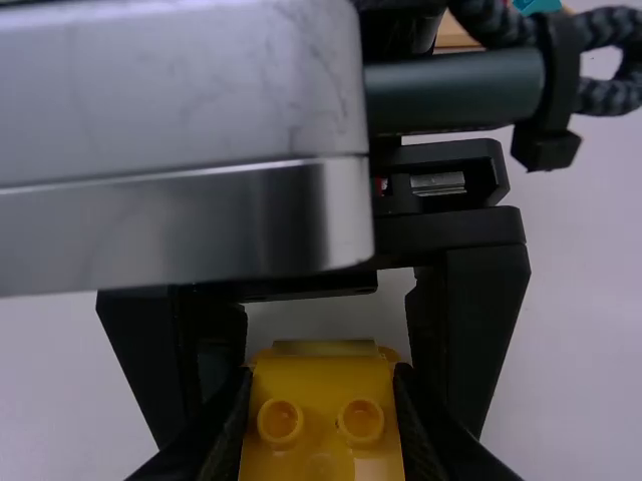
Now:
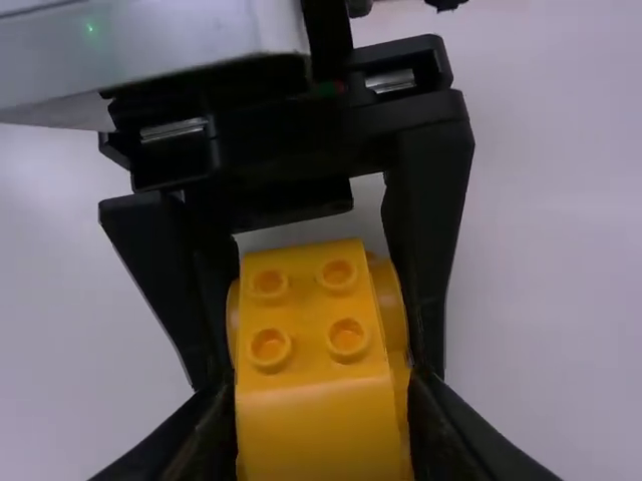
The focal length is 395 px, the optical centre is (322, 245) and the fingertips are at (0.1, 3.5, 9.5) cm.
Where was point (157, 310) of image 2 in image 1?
[140, 399]
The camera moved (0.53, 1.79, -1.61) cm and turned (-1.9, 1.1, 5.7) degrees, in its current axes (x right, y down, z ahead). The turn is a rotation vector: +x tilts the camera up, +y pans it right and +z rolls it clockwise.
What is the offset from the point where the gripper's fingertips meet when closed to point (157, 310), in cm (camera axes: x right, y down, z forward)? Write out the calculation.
In image 1: (140, 399)
Lens distortion: small
Without the rotation = (140, 399) rotated by (1.9, -1.1, -5.7) degrees = (149, 403)
Parallax in y = 403 - 310 = 93 px
Pixels from centre = 403 - 245 = 158 px
Depth = (focal length * move down - pixels from centre * move ahead) / parallax = (395 * 1.79 - 158 * (-1.61)) / 93 = (707.05 - (-254.38)) / 93 = 961.43 / 93 = 10.3 cm
Right of the camera = (x - centre x) * depth / focal length = (157 - 322) * 10.3 / 395 = -4.3 cm
Down from the camera = (y - centre y) * depth / focal length = (310 - 245) * 10.3 / 395 = 1.7 cm
Offset = (right, down, depth) - fingertips = (-4.3, 1.7, 10.3) - (0.1, 3.5, 9.5) = (-4.4, -1.8, 0.8) cm
Is that point where the fingertips would close? maybe
